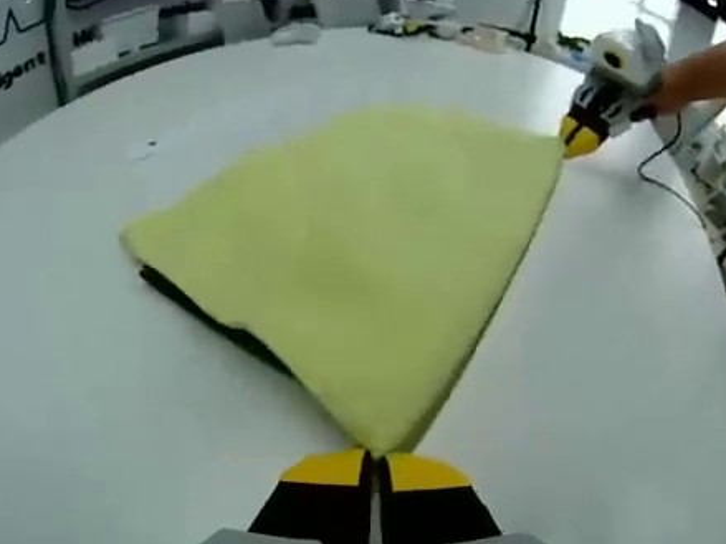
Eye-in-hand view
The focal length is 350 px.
distant one of the spot at <640, 391>, the spot at <634, 272>: the spot at <634, 272>
Distance (the spot at <640, 391>, the spot at <612, 475>): 5.9 cm
closest to lens, the spot at <272, 222> or the spot at <404, 424>: the spot at <404, 424>
depth reading for the spot at <612, 475>: 11.1 cm
the spot at <602, 139> range from camera: 30.6 cm
the spot at <577, 521> depth: 9.8 cm
